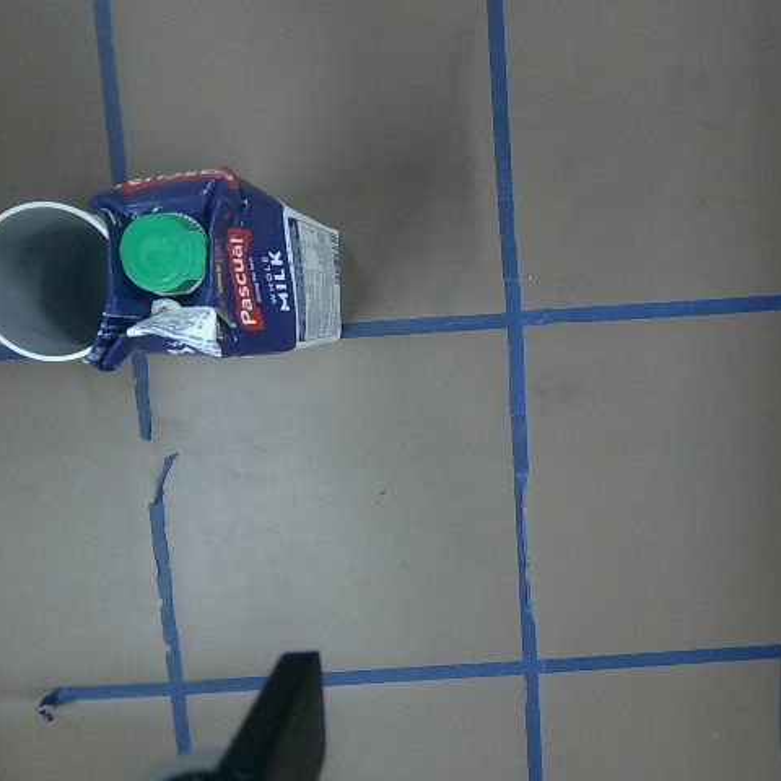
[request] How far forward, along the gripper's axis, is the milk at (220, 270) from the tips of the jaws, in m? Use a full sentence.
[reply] In the pointing direction, the distance still to close between the jaws and the milk at (220, 270) is 0.15 meters.
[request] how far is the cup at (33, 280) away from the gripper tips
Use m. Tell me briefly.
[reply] Distance from the fingertips to the cup at (33, 280): 0.41 meters.
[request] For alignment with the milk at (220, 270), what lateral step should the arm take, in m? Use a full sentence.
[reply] Measured sideways from the fingers, the position of the milk at (220, 270) is 0.12 meters to the left.
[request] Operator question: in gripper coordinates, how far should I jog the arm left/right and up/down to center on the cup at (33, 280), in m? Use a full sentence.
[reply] The in-plane displacement from the gripper axis to the cup at (33, 280) amounts to 0.28 meters to the left and 0.09 meters up.
